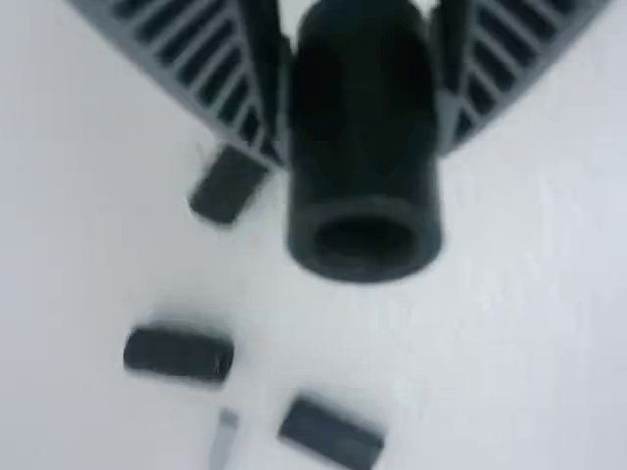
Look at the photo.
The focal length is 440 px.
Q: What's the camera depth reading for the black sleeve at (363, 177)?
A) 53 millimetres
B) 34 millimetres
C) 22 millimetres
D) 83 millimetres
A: A)
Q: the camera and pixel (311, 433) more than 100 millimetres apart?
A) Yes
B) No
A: A)
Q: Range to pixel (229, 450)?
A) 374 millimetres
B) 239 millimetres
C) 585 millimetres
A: B)
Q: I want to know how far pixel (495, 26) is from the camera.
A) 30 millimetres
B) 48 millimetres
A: B)
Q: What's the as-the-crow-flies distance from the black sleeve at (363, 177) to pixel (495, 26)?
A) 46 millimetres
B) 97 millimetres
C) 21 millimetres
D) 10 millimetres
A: C)
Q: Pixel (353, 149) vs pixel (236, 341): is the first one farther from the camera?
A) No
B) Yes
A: A)
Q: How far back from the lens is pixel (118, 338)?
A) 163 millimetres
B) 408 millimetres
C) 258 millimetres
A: C)
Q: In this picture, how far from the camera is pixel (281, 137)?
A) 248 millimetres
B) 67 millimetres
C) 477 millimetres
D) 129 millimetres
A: B)
